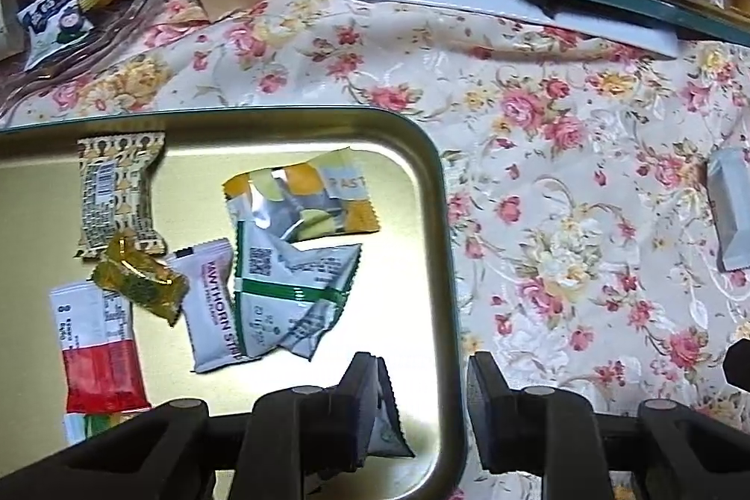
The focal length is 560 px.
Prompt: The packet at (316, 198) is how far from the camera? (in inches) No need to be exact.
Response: around 11 inches

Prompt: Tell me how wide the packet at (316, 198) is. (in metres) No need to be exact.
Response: around 0.04 metres

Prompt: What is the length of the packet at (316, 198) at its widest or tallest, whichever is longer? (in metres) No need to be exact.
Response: around 0.07 metres

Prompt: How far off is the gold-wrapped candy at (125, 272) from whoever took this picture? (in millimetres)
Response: around 243 millimetres

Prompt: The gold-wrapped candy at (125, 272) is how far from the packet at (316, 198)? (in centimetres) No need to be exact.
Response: around 10 centimetres

